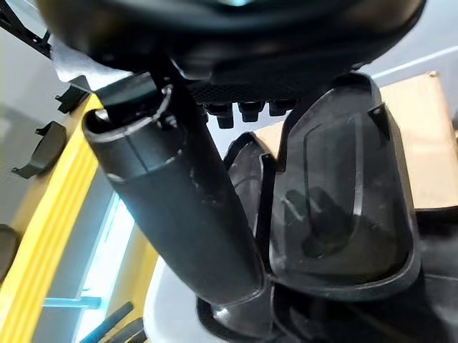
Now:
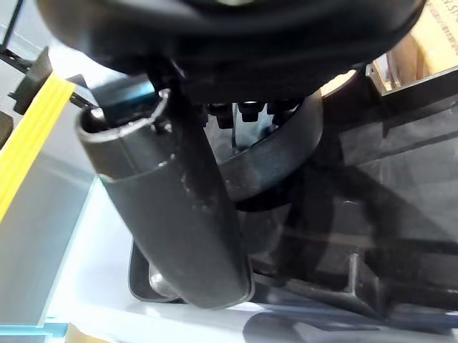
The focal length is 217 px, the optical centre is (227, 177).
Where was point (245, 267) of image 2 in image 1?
on the gripper
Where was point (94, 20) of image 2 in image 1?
on the gripper
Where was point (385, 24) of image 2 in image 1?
on the gripper
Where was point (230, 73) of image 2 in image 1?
on the gripper
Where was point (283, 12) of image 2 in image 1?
on the gripper
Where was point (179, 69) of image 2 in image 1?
on the gripper
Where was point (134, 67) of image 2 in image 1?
on the gripper
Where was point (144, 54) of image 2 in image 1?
on the gripper
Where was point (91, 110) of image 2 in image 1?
on the gripper
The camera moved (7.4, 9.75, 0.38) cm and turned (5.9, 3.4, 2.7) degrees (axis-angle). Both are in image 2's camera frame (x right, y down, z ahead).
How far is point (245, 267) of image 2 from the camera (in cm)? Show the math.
Same point in image 1: it moves with the camera, so can't triangulate
Estimated depth ≈ 7.9 cm
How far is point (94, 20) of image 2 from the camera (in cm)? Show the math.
Same point in image 1: it moves with the camera, so can't triangulate
Estimated depth ≈ 4.3 cm
